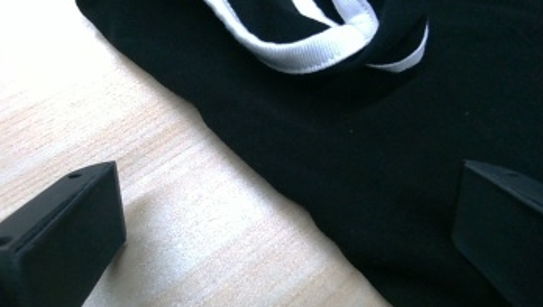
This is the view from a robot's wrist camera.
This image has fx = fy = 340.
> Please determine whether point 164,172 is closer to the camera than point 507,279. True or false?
False.
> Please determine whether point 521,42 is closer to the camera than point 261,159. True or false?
False.
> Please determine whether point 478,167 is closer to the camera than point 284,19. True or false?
True.
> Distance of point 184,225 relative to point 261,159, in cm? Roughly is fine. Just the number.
3
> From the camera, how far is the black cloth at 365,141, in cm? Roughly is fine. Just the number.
10
